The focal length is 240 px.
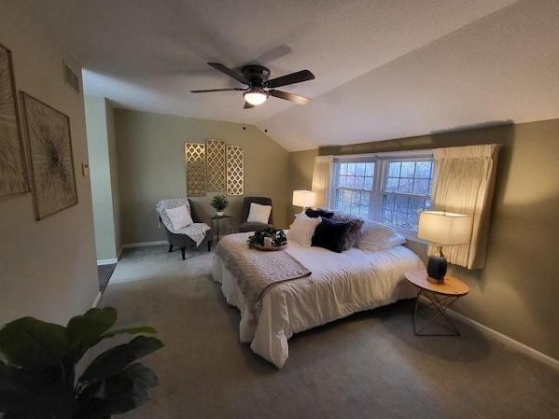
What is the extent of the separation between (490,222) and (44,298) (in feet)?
12.0

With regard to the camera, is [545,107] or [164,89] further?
[164,89]

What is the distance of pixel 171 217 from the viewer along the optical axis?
4.03 metres

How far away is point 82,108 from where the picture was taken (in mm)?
2454

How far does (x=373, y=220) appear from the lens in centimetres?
369

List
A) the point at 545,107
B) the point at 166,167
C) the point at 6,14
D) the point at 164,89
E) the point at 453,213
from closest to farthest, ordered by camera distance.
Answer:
the point at 6,14
the point at 545,107
the point at 453,213
the point at 164,89
the point at 166,167

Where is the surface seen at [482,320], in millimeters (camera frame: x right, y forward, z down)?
(2028, 2454, 1117)

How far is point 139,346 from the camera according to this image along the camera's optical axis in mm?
989

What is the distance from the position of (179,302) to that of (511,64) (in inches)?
142

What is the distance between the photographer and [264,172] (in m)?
5.48

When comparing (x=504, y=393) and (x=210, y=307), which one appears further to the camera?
(x=210, y=307)

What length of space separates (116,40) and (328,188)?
3.42m

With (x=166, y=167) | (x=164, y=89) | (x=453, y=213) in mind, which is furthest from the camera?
(x=166, y=167)

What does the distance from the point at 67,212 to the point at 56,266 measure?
1.67 feet

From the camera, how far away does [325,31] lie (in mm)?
1770

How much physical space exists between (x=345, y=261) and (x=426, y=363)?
103 centimetres

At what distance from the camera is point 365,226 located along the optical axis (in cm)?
316

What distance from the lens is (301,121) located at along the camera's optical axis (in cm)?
408

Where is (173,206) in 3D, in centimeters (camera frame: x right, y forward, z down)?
(-192, 432, -5)

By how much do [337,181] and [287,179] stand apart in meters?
1.60

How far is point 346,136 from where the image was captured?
12.6 feet

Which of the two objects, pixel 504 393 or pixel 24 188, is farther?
pixel 504 393

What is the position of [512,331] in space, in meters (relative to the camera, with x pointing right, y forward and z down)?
(2.13, 2.24, 1.12)
